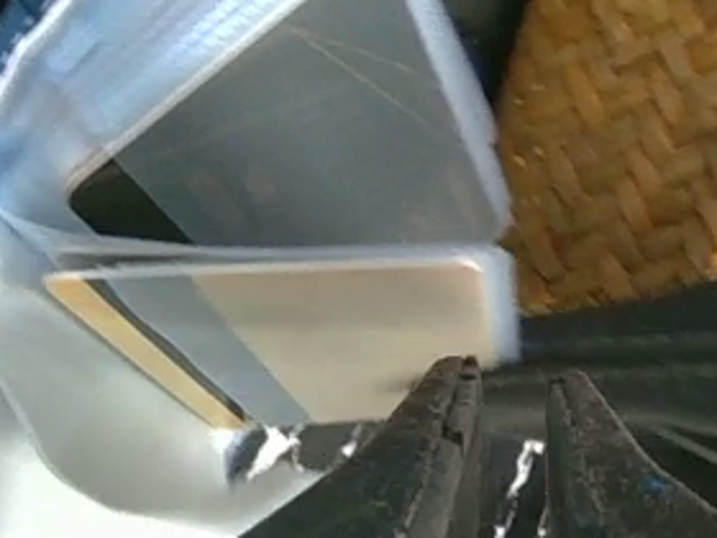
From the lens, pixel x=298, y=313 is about 15.0 cm away.
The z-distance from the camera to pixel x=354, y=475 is 10.5 cm.
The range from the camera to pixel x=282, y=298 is 14.6 cm.
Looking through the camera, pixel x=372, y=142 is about 17.5 cm away.
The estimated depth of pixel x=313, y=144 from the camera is 16.8 cm.
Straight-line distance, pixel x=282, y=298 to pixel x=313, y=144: 3.1 cm.
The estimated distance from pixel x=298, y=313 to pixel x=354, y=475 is 4.7 cm.
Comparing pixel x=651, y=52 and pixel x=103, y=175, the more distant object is pixel x=651, y=52.
